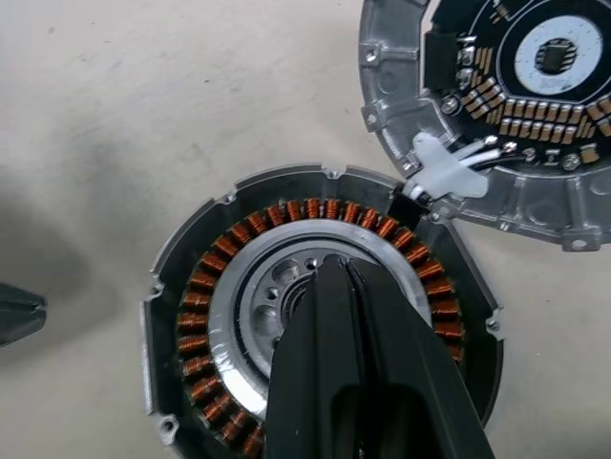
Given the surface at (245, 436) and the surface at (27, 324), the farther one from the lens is the surface at (27, 324).
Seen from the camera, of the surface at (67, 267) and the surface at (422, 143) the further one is the surface at (67, 267).
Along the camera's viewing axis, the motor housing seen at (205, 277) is 4.4 inches out.
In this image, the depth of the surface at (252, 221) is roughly 4.8 inches.
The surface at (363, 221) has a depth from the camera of 4.8 inches.
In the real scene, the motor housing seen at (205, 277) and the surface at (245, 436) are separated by 1.7 inches, point to point.
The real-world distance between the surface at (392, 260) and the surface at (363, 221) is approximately 0.6 inches.
